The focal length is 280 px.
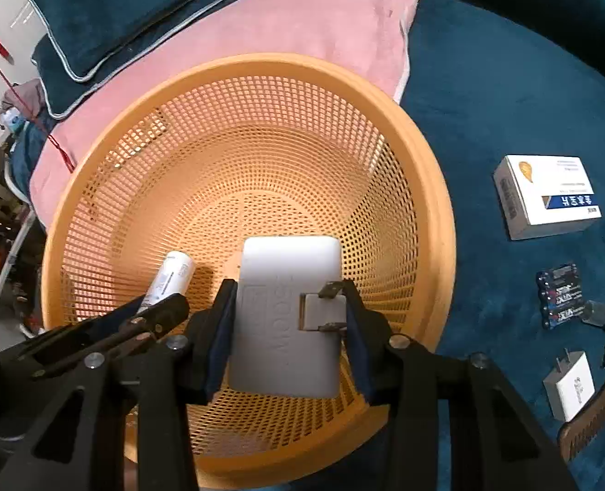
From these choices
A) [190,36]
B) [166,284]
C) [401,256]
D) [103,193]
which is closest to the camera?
[401,256]

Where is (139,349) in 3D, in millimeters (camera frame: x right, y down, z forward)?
(-67, 45, 98)

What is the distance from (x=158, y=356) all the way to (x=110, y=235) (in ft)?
0.661

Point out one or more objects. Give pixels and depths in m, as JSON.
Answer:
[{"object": "white charger", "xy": [283, 296], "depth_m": 0.110}]

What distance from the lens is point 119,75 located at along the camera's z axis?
1.332 ft

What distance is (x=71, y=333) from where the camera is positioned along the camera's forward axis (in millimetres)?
121

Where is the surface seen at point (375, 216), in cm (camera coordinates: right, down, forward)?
(4.7, -1.8, 17.9)

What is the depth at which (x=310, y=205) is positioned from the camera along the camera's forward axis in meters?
0.236

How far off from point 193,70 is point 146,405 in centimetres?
21.8

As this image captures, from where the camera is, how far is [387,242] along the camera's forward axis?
0.160m

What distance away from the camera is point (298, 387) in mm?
98

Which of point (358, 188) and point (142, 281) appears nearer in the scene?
point (358, 188)

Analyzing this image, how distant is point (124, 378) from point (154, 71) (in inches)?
20.64

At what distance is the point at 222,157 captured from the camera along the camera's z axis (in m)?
0.250

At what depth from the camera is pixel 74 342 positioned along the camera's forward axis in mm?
120

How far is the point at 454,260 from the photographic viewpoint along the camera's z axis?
109mm

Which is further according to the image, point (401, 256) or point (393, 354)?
point (401, 256)

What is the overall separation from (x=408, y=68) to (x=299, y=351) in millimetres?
336
